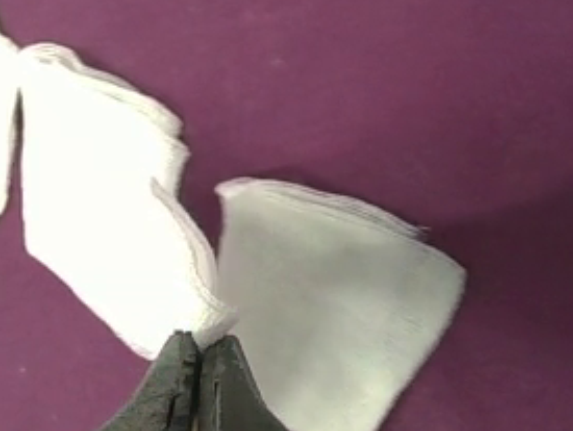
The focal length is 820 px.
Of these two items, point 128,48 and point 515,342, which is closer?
point 515,342

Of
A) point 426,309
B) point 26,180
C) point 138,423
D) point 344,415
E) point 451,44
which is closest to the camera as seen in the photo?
point 138,423

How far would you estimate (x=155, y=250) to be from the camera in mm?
186

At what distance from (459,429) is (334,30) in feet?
0.266

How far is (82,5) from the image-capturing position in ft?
0.557

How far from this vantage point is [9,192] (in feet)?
0.712

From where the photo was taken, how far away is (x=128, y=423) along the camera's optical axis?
10.0 cm

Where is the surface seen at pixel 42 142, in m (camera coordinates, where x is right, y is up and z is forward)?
(-0.059, 0.018, 0.195)

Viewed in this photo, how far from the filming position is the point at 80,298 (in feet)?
0.721

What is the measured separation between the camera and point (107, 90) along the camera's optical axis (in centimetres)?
17.4

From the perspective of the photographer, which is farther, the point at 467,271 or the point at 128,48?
the point at 128,48

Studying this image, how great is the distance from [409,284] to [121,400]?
11.4cm

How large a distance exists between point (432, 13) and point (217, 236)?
0.071 m

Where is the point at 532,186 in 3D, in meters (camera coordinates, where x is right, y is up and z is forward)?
(0.038, 0.005, 0.129)

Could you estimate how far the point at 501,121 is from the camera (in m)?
0.127

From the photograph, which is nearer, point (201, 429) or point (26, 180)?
point (201, 429)

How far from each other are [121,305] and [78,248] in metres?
0.018

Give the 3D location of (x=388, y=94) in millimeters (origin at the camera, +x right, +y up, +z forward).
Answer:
(17, 20, 137)

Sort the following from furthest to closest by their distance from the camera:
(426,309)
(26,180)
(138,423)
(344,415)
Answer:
(26,180) > (344,415) > (426,309) > (138,423)

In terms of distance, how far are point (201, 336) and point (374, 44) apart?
0.058 metres

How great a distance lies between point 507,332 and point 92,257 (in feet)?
0.347

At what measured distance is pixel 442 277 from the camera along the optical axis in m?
0.146

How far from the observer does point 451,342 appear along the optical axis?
15.2 centimetres
